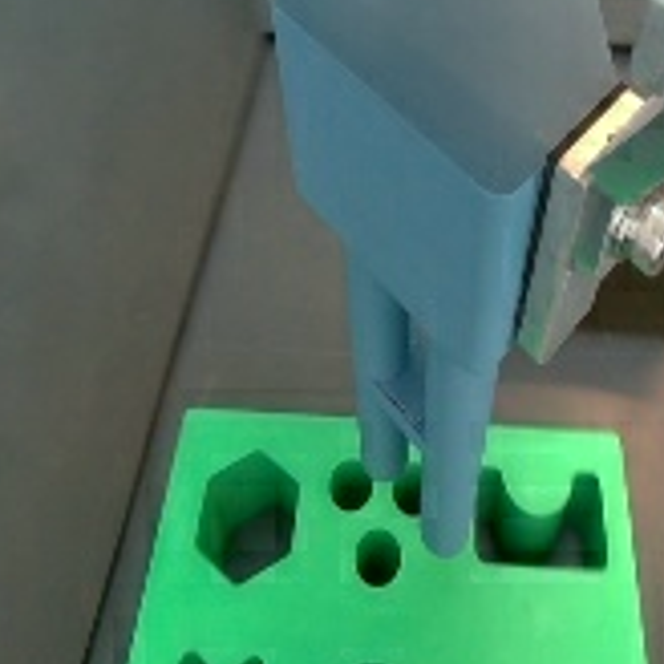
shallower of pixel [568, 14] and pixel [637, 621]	pixel [568, 14]
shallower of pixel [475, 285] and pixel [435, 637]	pixel [475, 285]
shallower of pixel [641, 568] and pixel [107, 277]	pixel [641, 568]
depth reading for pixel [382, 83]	129 mm
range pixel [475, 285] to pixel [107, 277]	322 mm
